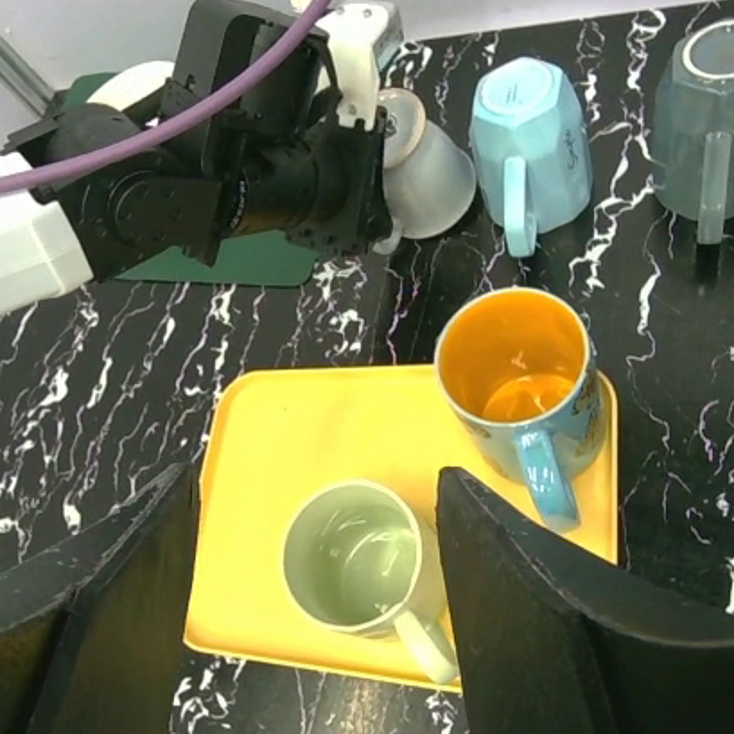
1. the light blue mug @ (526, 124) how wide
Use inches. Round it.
3 in.
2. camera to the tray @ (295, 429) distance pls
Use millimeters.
556 mm.
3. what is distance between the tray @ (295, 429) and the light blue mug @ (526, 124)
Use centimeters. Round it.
28 cm.
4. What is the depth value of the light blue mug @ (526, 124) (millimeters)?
462 mm.
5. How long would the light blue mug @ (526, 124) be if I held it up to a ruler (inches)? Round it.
5 in.
